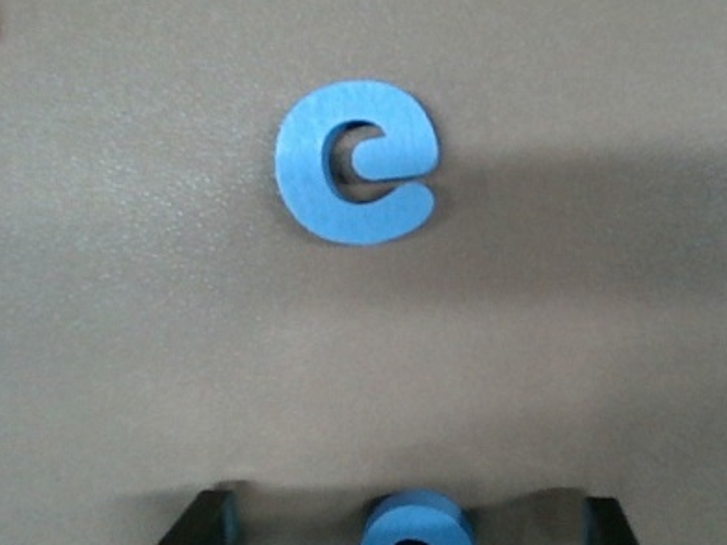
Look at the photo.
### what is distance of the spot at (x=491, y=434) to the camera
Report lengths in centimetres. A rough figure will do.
15 cm

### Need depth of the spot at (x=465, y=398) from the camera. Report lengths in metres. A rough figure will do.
0.15 m

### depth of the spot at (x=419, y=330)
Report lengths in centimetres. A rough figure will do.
15 cm

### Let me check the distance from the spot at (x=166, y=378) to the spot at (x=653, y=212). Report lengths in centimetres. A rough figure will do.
11 cm

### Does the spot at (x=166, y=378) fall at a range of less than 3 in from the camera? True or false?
false

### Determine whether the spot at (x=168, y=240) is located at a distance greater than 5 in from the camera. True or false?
true

